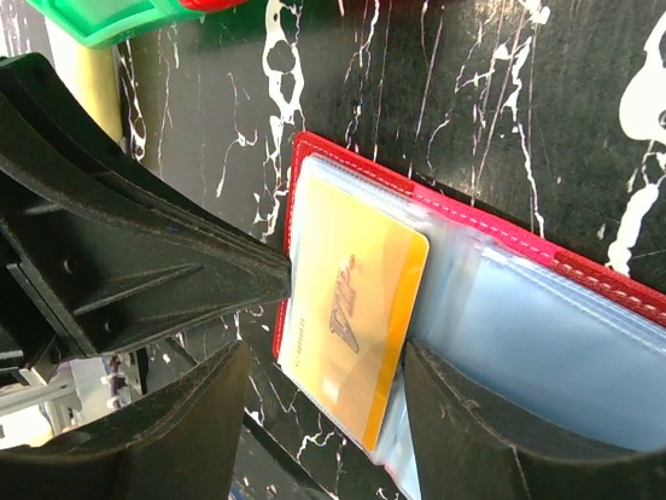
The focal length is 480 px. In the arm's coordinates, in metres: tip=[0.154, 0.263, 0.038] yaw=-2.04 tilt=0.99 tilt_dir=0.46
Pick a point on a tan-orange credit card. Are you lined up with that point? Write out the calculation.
Tan-orange credit card: pixel (357, 260)
Where the gripper would land if lowered vertically: (362, 339)
Gap right in the picture ≈ -0.002 m
Gap up in the picture ≈ 0.027 m
Picture right, in the arm's axes = (cos(yaw), sin(yaw)) = (cos(-2.04), sin(-2.04)) = (-0.452, -0.892)
Picture up, in the arm's axes = (-sin(yaw), cos(yaw)) = (0.892, -0.452)
Move = gap right × picture right + gap up × picture up = -0.002 × (-0.452, -0.892) + 0.027 × (0.892, -0.452) = (0.025, -0.010) m
New position = tip + move = (0.154, 0.263) + (0.025, -0.010) = (0.179, 0.253) m
Distance to move = √(0.025² + (-0.010)²) = 0.027 m
Lined up (within 0.02 m)? 0.027 ≥ 0.02, so no
